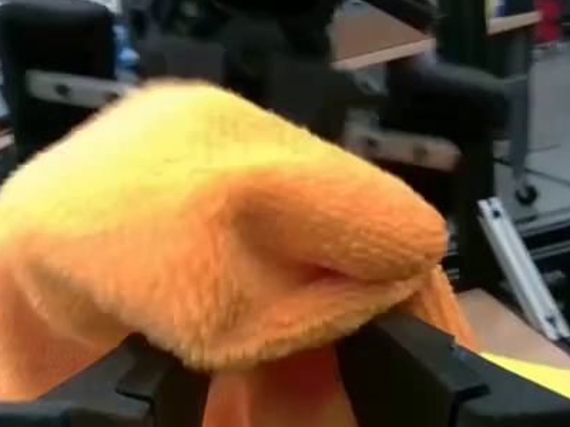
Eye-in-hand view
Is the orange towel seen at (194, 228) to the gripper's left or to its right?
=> Left
